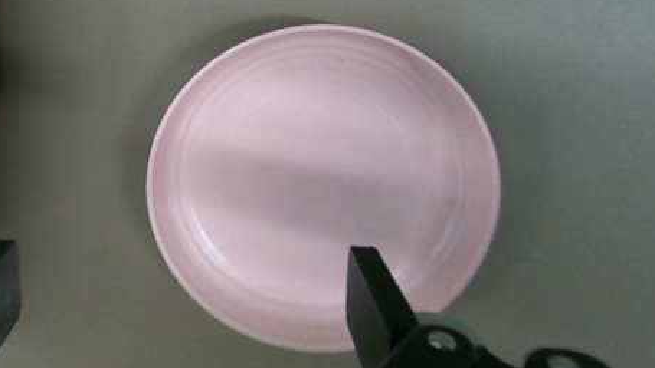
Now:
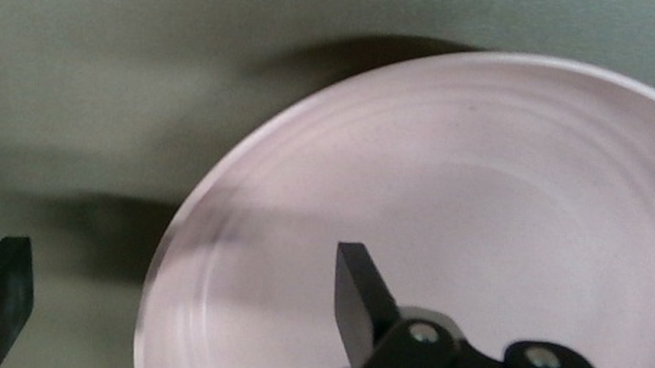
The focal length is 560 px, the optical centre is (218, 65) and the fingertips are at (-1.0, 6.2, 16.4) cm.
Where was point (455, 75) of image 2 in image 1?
[332, 38]
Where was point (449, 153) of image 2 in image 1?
[329, 84]
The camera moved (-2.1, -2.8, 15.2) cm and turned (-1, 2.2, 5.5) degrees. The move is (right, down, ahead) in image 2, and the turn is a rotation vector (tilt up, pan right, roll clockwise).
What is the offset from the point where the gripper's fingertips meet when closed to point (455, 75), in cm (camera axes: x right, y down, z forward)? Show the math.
Same point in image 1: (332, 38)
Lens distortion: small
With the camera's turn undone = (332, 38) rotated by (1, -2.2, -5.5) degrees = (306, 19)
Parallax in x = 306 − 455 = -149 px
Pixels from centre = 306 − 218 = 88 px
Depth = (focal length × move right − pixels from centre × move ahead) / parallax = (560 × (-2.1) − 88 × 15.2) / (-149) = (-1176 − 1337.6) / (-149) = -2513.6 / (-149) = 16.9 cm
Right of the camera = (x − centre x) × depth / focal length = (455 − 218) × 16.9 / 560 = 7.2 cm
Down from the camera = (y − centre y) × depth / focal length = (75 − 65) × 16.9 / 560 = 0.3 cm
From the fingertips = (right, down, depth) − fingertips = (7.2, 0.3, 16.9) − (-1.0, 6.2, 16.4) = (8.2, -5.9, 0.5) cm
Between the fingers? no
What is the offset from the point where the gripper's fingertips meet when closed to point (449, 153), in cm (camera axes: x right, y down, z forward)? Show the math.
Same point in image 1: (329, 84)
Lens distortion: small
With the camera's turn undone = (329, 84) rotated by (1, -2.2, -5.5) degrees = (308, 65)
Parallax in x = 308 − 449 = -141 px
Pixels from centre = 308 − 218 = 90 px
Depth = (focal length × move right − pixels from centre × move ahead) / parallax = (560 × (-2.1) − 90 × 15.2) / (-141) = (-1176 − 1368) / (-141) = -2544 / (-141) = 18.0 cm
Right of the camera = (x − centre x) × depth / focal length = (449 − 218) × 18.0 / 560 = 7.4 cm
Down from the camera = (y − centre y) × depth / focal length = (153 − 65) × 18.0 / 560 = 2.8 cm
From the fingertips = (right, down, depth) − fingertips = (7.4, 2.8, 18.0) − (-1.0, 6.2, 16.4) = (8.4, -3.4, 1.6) cm
Between the fingers? no
